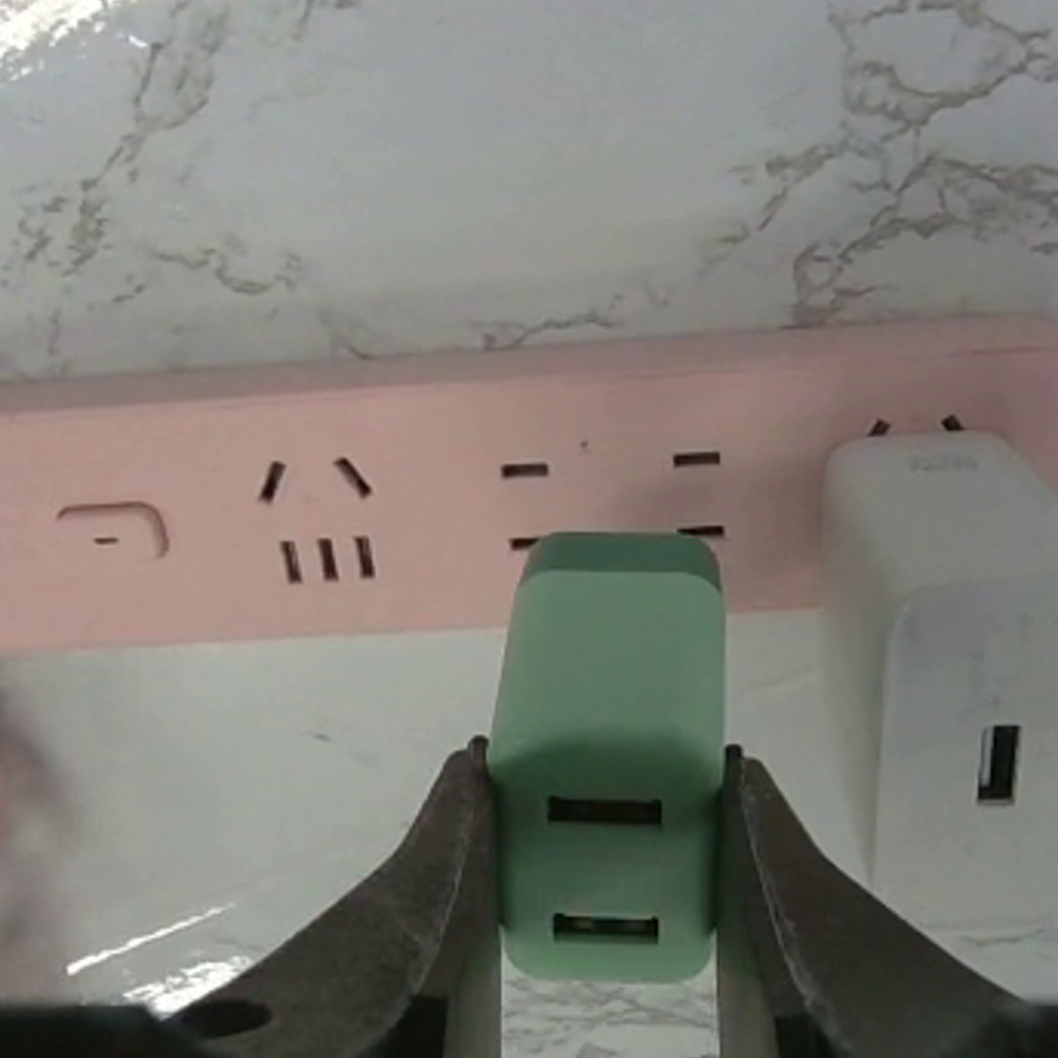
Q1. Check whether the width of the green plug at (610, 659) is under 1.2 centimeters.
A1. No.

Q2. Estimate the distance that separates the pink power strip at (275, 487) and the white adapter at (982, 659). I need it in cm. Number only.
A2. 11.7

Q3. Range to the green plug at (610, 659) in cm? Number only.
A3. 14.1

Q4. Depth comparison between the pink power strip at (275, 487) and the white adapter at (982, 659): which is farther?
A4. pink power strip

